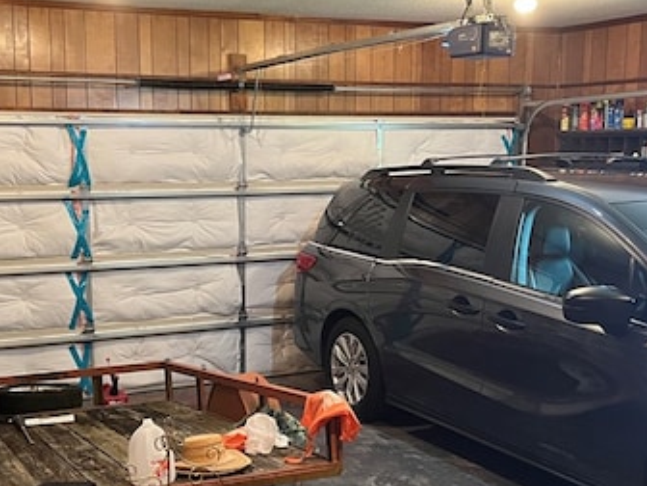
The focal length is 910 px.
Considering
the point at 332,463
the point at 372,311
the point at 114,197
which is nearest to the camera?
the point at 332,463

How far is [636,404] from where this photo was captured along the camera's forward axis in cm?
383

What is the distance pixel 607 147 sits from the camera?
25.7 feet

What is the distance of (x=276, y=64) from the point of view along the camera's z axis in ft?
22.0

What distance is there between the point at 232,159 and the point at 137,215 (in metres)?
0.86

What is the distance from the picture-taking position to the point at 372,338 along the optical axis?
5548 millimetres

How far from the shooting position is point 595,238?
14.0 feet

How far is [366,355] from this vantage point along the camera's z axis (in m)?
5.64

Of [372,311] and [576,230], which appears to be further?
[372,311]

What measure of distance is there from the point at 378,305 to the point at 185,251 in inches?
78.2

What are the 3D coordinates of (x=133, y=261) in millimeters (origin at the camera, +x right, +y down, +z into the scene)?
(-1400, 135, 6645)

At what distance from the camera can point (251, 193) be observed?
705 cm

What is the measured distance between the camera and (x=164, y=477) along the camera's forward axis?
3283mm

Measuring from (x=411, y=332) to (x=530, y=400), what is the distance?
1.01 meters

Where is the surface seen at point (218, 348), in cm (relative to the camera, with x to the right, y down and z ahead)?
(-82, 82, 706)

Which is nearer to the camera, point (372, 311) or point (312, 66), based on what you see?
point (372, 311)

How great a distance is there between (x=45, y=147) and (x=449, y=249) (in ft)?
9.82

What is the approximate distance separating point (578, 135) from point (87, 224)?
4.19 meters

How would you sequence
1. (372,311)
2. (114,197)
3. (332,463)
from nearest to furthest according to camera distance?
1. (332,463)
2. (372,311)
3. (114,197)

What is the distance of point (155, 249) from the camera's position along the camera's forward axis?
675 cm

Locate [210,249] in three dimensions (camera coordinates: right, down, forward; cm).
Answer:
(-87, 5, 698)

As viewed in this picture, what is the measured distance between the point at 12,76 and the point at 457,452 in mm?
3944

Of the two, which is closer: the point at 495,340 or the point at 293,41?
the point at 495,340
